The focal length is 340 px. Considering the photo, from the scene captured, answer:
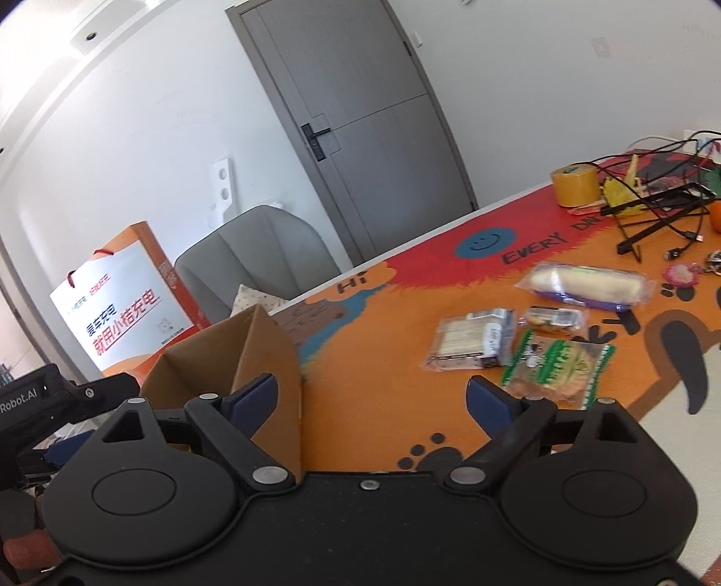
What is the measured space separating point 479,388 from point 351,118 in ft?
6.190

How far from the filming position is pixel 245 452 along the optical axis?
0.207 ft

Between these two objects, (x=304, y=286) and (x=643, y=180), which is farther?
(x=304, y=286)

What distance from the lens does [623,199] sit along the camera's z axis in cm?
34.6

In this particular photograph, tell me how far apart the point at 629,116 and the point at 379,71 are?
145.3 centimetres

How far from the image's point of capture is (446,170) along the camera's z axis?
187.9cm

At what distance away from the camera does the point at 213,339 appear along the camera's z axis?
1.144ft

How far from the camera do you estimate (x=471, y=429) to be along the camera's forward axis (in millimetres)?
226

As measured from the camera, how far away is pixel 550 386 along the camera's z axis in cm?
20.0

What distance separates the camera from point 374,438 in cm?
25.8

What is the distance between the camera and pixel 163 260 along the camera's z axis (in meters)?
0.477

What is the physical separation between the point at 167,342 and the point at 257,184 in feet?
4.989

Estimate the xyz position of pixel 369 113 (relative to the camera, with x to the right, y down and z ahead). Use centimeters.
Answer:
(-0.2, -102.8, 169.1)

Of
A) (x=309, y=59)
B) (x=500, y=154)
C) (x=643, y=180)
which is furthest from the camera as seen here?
(x=309, y=59)

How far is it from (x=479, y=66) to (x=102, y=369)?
1531mm

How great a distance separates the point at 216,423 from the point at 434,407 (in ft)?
0.702

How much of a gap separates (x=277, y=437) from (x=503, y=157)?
1512 millimetres

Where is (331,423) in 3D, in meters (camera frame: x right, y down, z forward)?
(-0.035, 0.116, 0.294)

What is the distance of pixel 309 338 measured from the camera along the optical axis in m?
0.446

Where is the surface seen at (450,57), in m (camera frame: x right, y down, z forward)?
(0.373, -1.113, 1.244)

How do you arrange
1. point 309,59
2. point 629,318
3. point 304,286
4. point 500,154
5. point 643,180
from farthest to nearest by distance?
point 309,59, point 500,154, point 304,286, point 643,180, point 629,318

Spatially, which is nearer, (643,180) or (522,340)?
(522,340)

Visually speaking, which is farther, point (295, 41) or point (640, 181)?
point (295, 41)
